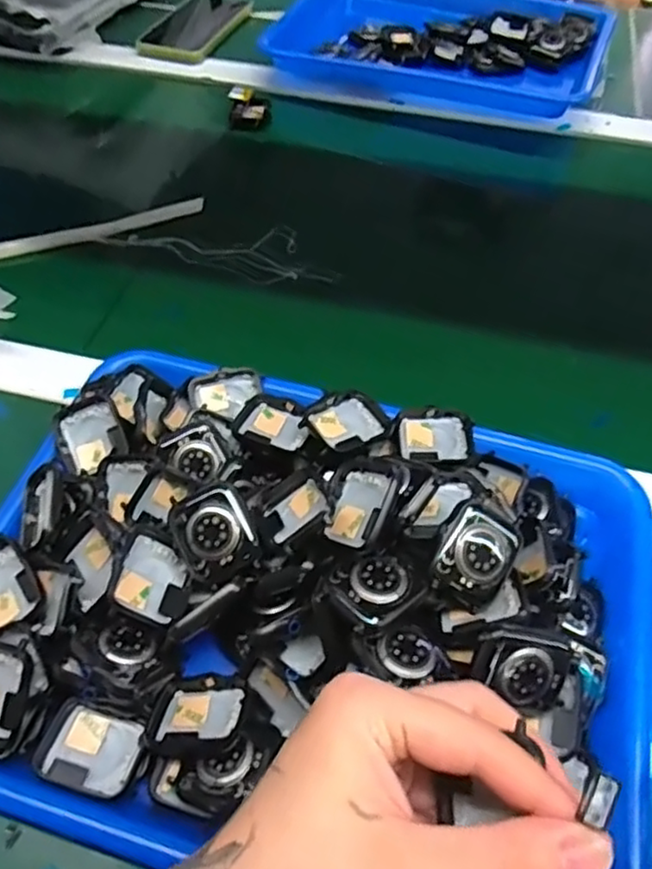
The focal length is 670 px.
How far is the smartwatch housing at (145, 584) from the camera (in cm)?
31.6
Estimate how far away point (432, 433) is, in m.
0.37
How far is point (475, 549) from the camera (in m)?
0.30
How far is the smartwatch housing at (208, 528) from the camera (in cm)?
31.7
